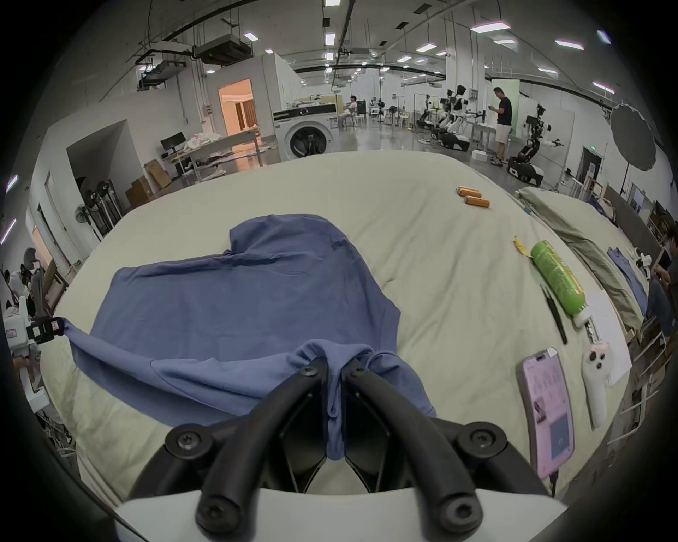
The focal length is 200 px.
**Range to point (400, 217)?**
That's 38.2cm.

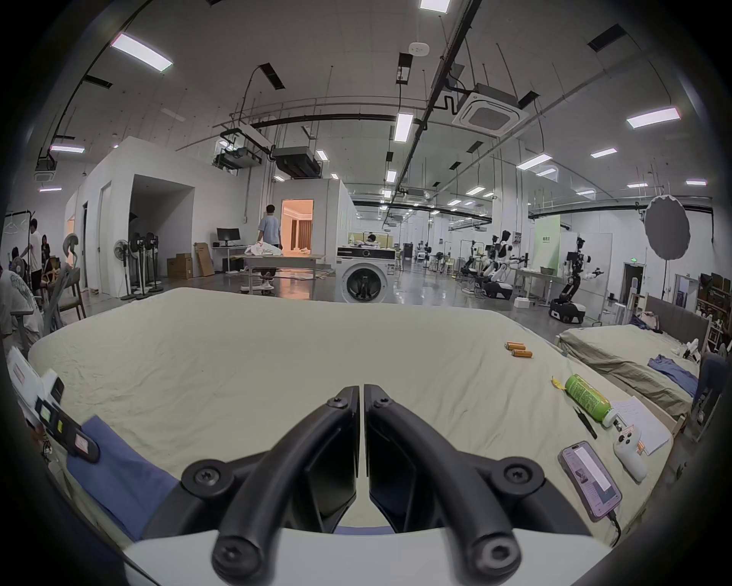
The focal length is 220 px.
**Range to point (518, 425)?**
That's 28.6cm.

